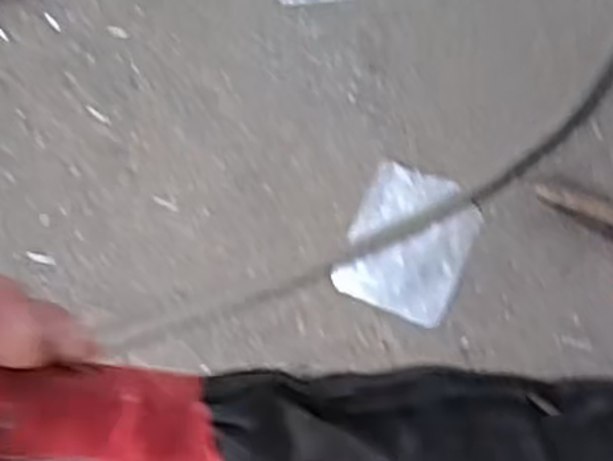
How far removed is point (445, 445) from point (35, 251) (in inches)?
12.44

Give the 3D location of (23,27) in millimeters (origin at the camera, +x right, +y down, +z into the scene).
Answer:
(-162, -118, 553)

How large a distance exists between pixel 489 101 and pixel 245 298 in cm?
18.8

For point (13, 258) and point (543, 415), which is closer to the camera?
point (543, 415)

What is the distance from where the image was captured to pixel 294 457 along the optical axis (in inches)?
10.99

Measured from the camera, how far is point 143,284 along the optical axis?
0.54 meters

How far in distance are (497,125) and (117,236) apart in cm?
23.4

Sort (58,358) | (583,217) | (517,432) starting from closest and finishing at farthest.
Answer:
(58,358) < (517,432) < (583,217)

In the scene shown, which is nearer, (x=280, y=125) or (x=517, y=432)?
(x=517, y=432)

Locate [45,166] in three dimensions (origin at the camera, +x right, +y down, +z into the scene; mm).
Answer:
(-149, -37, 550)

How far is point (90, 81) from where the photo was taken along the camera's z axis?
552 millimetres

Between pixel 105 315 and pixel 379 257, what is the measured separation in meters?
0.16

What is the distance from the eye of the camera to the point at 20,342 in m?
0.24

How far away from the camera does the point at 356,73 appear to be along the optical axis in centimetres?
55.4

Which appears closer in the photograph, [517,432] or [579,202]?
[517,432]

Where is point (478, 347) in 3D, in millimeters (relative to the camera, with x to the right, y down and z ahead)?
(104, 71, 544)

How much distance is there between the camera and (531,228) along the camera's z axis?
548mm

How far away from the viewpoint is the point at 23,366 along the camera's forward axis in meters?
0.24

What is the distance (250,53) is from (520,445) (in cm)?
31.7

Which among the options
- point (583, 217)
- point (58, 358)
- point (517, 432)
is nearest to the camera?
point (58, 358)

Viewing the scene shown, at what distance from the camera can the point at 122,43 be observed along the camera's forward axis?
0.55 meters

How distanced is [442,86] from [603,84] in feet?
0.33

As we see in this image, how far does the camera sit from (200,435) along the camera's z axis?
26.6 centimetres
